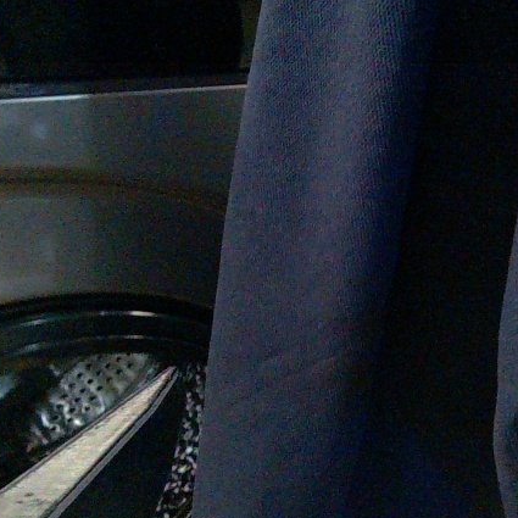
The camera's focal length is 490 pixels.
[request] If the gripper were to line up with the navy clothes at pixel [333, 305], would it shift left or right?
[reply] left
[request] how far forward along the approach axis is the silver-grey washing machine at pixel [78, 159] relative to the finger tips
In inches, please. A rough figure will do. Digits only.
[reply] 6
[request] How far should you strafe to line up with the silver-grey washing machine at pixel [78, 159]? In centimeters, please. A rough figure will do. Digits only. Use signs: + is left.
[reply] +13
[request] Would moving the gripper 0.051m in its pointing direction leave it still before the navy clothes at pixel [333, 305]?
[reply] Nope
